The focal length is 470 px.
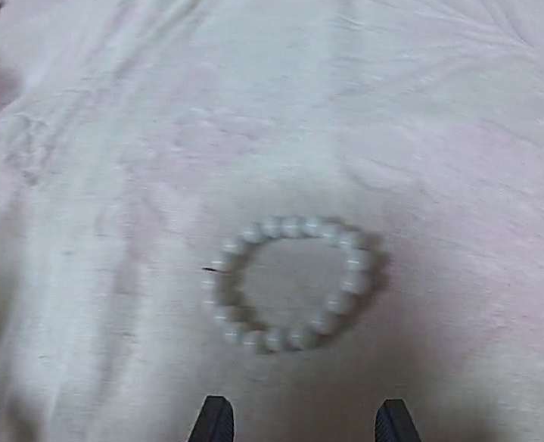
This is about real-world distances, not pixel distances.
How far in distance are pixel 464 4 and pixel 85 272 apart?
0.969ft

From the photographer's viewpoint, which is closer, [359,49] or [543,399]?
[543,399]

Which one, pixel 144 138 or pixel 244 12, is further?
pixel 244 12

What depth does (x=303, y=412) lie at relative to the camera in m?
0.154

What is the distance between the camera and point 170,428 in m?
0.167

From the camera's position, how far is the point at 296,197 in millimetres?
210

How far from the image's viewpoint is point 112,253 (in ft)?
0.776

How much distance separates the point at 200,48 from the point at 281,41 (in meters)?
0.078

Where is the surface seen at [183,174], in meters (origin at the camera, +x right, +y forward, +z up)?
(-0.048, 0.250, 0.026)

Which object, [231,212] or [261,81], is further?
[261,81]

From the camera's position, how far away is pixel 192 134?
27.2cm

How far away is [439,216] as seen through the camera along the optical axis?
18.1 centimetres

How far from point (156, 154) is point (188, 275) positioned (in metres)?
0.098

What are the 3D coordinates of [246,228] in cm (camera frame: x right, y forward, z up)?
(-1.1, 20.9, -0.3)

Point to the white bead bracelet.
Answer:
(293, 288)

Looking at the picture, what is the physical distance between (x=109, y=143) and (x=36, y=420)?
7.39 inches

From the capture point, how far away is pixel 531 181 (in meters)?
0.177

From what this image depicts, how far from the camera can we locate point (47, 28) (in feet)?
1.665
